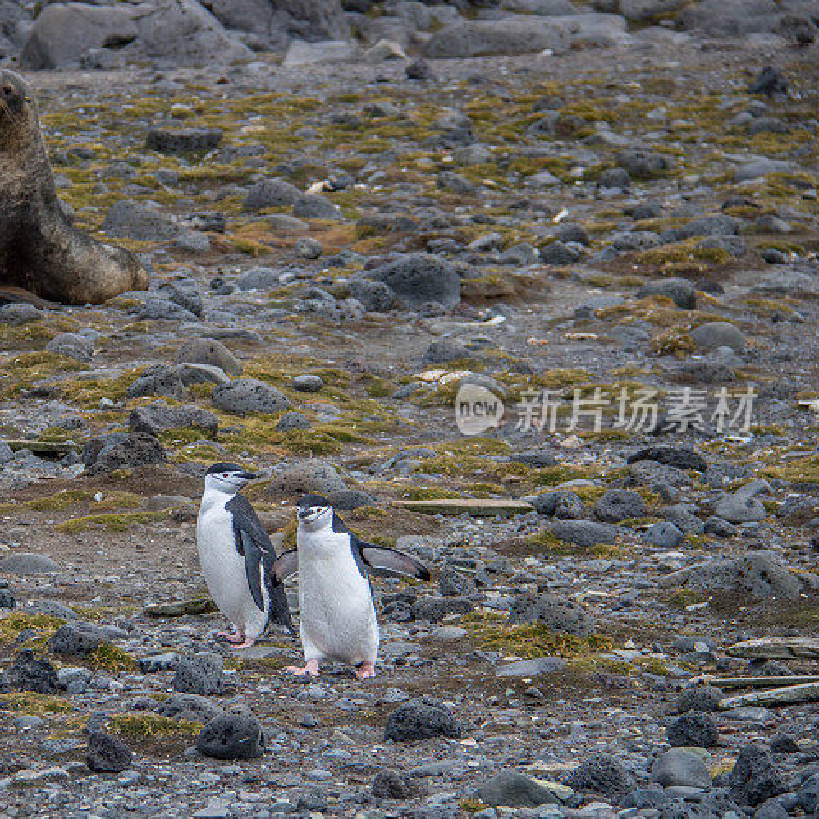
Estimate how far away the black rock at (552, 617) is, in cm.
1188.3
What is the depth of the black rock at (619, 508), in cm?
1601.6
